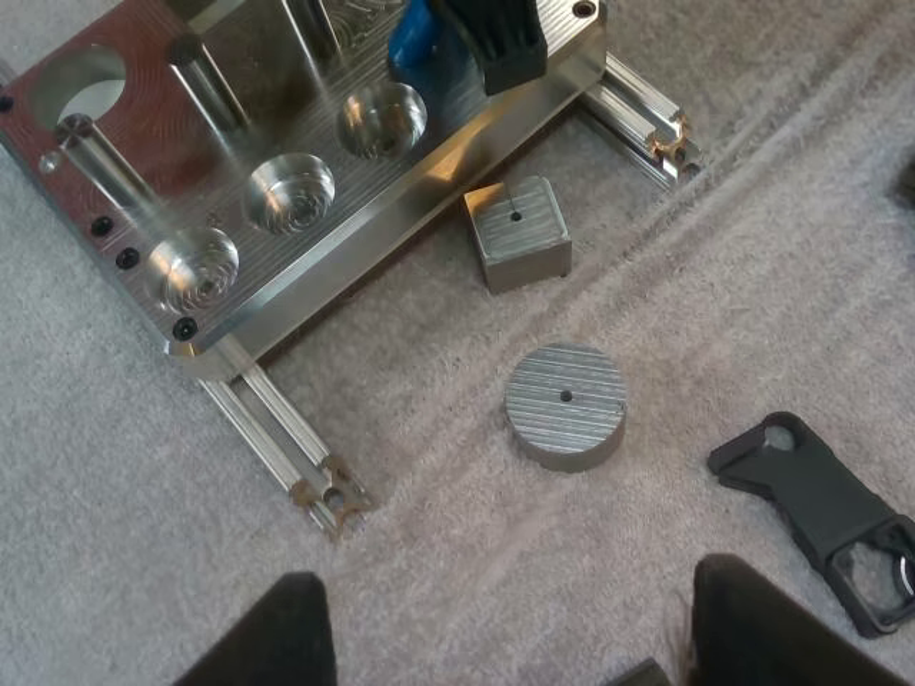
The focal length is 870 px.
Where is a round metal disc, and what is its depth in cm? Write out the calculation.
Pixel: (566, 389)
Edges: (566, 343), (566, 470)
Apparent size = 470 − 343 = 127 px
Real size ≈ 5.3 cm
Depth = focal length × real size / apparent size = 870 × 5.3 / 127 = 36.3 cm
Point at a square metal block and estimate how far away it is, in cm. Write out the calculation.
Pixel: (522, 239)
Edges: (507, 185), (534, 280)
Apparent size = √((534 − 507)² + (280 − 185)²) = 99 px
Real size ≈ 4.5 cm
Depth = focal length × real size / apparent size = 870 × 4.5 / 99 = 39.5 cm
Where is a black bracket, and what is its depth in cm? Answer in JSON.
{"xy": [779, 460], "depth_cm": 35.1}
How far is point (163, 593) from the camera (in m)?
0.378
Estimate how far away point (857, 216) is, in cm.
39.9
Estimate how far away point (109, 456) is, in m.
0.406
